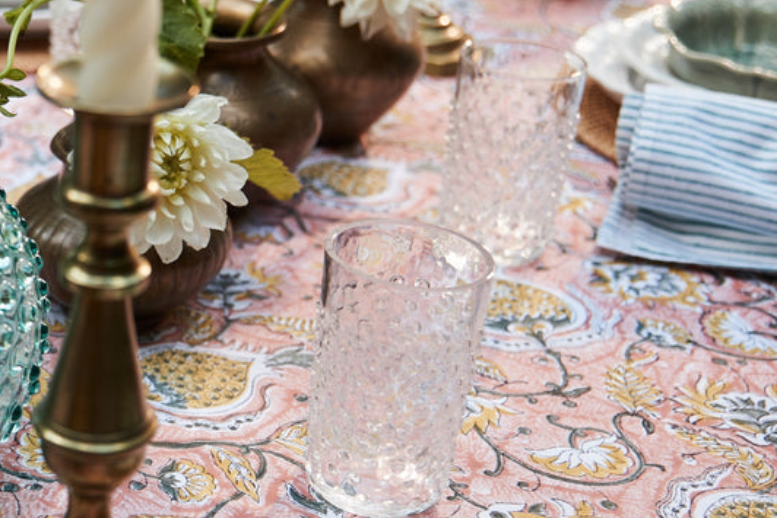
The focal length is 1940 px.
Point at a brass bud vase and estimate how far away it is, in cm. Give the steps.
Location: (259, 86)
Endpoints: (218, 2), (301, 162)
Span in the image = √((301 - 218)² + (162 - 2)²) = 180 px
Actual span ≈ 9.4 cm
Depth = focal length × actual span / span in the image = 1940 × 9.4 / 180 = 101.3 cm
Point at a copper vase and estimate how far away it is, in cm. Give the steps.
Location: (70, 234)
Endpoints: (16, 202), (202, 288)
Span in the image = √((202 - 16)² + (288 - 202)²) = 205 px
Actual span ≈ 9.8 cm
Depth = focal length × actual span / span in the image = 1940 × 9.8 / 205 = 92.7 cm
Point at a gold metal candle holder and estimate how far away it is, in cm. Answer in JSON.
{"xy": [91, 435], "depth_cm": 69.3}
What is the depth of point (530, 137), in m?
1.034
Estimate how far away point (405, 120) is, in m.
1.229
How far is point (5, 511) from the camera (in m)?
0.822
